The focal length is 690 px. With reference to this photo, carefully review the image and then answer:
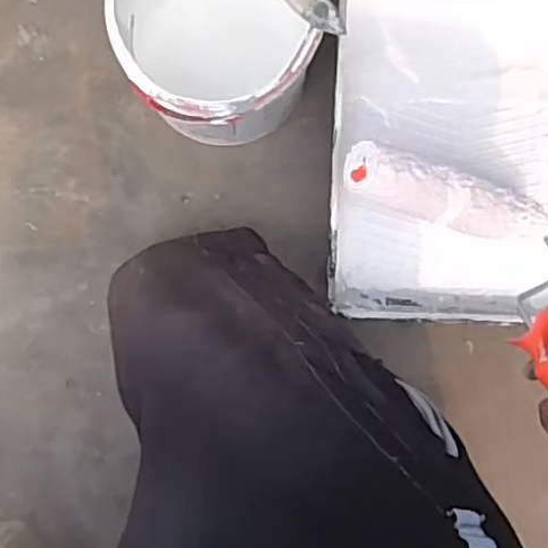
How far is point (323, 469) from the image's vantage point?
49.3cm

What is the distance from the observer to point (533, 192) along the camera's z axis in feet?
2.373

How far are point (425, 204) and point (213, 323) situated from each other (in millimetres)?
212

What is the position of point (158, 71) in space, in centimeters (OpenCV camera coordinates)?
(-12.2, -21.3, 71.5)

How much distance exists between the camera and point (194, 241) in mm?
647

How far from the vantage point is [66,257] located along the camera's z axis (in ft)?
2.376

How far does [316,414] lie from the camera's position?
0.507 m

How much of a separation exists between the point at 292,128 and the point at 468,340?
0.292 m

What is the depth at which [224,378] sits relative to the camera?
0.531m

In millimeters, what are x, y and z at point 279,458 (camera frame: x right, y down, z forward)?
(4, 130, 496)

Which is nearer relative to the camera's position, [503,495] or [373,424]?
[373,424]

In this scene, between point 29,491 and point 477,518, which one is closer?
point 477,518

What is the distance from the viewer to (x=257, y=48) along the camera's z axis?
71.0cm

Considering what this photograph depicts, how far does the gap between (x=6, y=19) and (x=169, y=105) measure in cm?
28.6

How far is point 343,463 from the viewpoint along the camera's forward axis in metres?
0.495

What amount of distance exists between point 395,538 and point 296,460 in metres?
0.083

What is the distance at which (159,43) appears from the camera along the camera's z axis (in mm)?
698

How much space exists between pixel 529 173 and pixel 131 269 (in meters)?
0.421

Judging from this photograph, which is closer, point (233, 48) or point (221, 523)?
point (221, 523)

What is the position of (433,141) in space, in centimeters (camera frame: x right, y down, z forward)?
(16.7, -13.9, 71.6)
